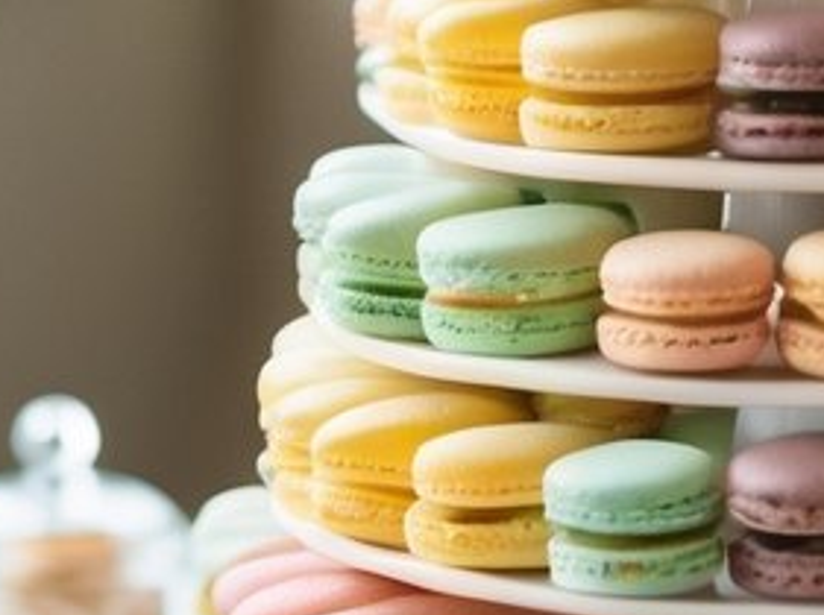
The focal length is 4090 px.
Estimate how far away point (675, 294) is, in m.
1.316
